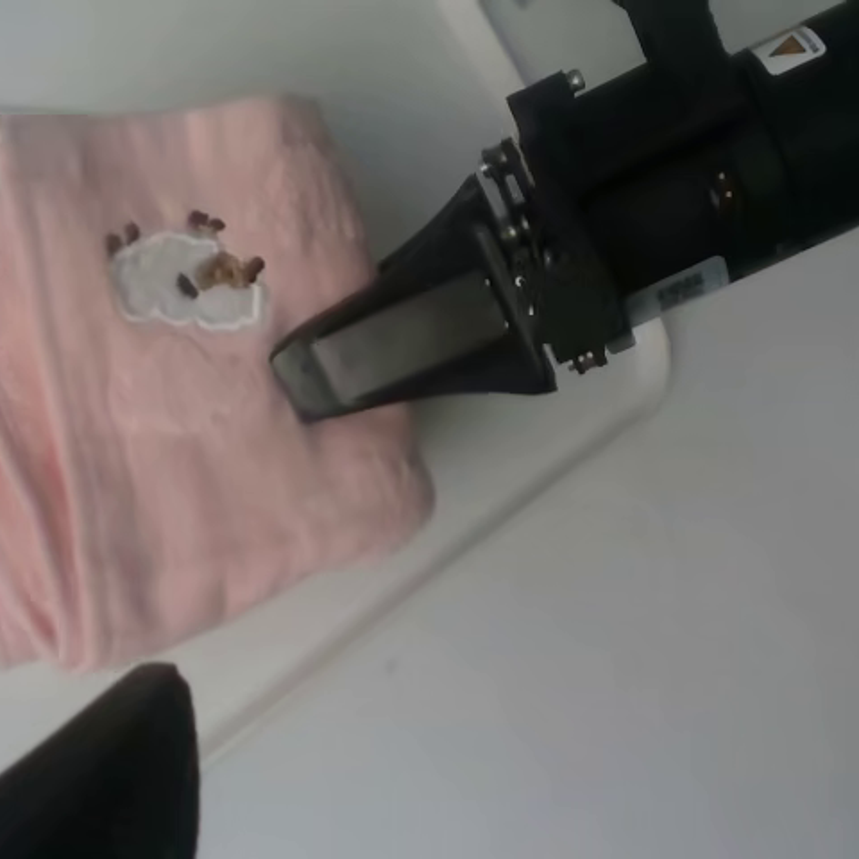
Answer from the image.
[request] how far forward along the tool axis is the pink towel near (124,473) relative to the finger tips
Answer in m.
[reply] 0.132m
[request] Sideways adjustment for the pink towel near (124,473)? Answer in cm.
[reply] left by 9.1cm
